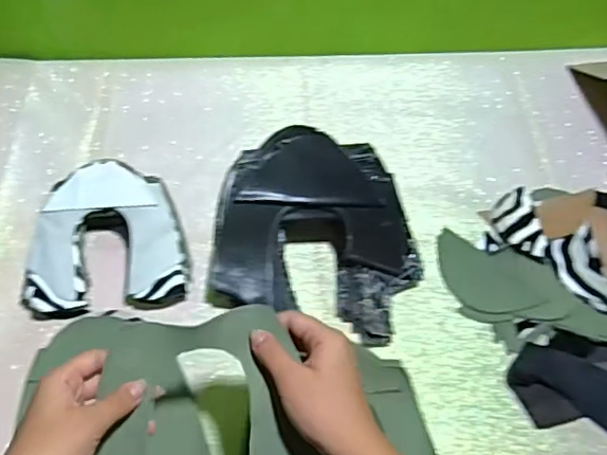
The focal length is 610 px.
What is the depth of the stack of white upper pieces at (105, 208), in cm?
64.8
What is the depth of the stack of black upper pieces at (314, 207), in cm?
61.6
